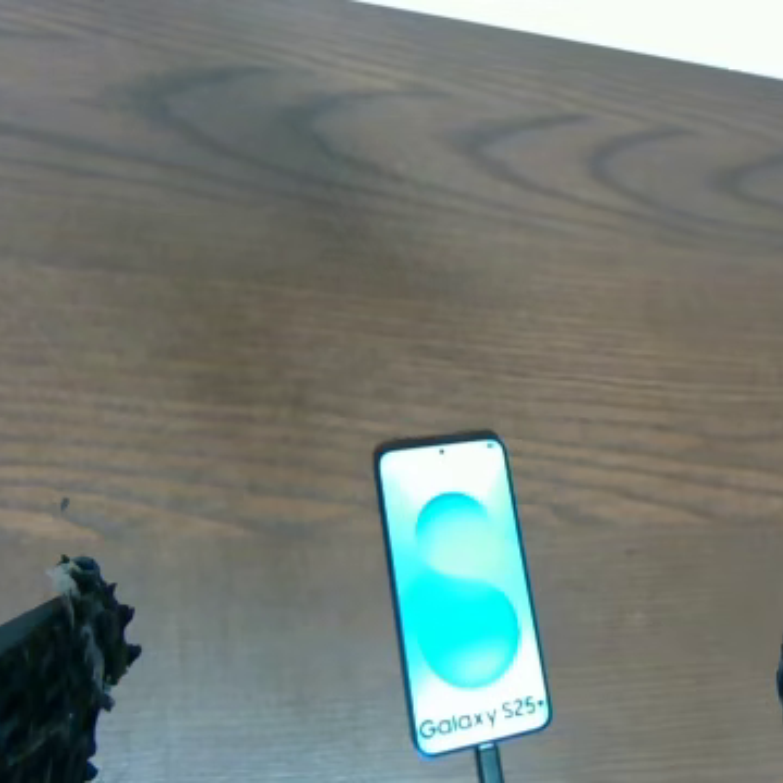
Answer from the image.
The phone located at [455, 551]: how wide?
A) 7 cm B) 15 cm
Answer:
A
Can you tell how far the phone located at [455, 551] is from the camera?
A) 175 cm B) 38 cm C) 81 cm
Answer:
B
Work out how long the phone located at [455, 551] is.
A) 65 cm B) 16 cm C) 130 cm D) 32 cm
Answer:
B
